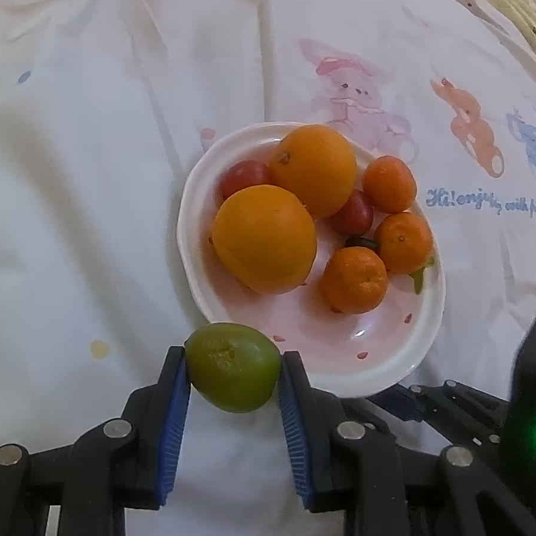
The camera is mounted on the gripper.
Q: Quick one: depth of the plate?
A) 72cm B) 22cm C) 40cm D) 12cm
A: B
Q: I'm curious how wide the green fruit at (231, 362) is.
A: 3cm
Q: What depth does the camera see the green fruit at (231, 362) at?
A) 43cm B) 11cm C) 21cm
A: B
